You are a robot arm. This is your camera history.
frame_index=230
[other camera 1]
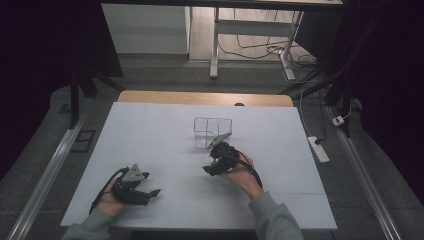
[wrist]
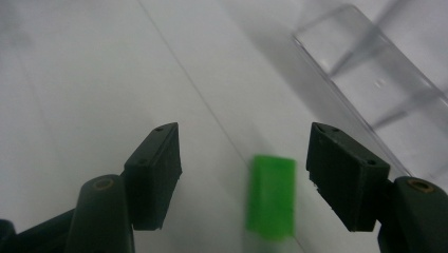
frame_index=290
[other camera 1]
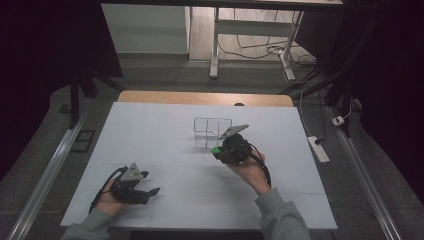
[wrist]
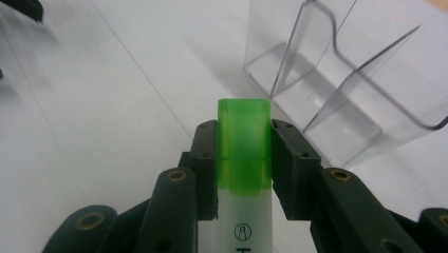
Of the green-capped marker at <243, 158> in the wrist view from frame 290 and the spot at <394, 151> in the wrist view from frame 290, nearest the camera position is the green-capped marker at <243, 158> in the wrist view from frame 290.
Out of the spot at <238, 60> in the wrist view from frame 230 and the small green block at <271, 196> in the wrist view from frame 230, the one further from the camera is the spot at <238, 60> in the wrist view from frame 230.
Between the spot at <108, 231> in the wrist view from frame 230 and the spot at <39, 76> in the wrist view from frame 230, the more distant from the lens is the spot at <39, 76> in the wrist view from frame 230.
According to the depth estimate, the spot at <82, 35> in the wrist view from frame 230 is 6.4 in from the camera.
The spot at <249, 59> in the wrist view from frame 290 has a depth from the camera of 8.7 in.
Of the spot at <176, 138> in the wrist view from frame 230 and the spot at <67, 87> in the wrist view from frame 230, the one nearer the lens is the spot at <176, 138> in the wrist view from frame 230.
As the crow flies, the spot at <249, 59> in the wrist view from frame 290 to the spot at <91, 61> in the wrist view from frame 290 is 6.0 in.
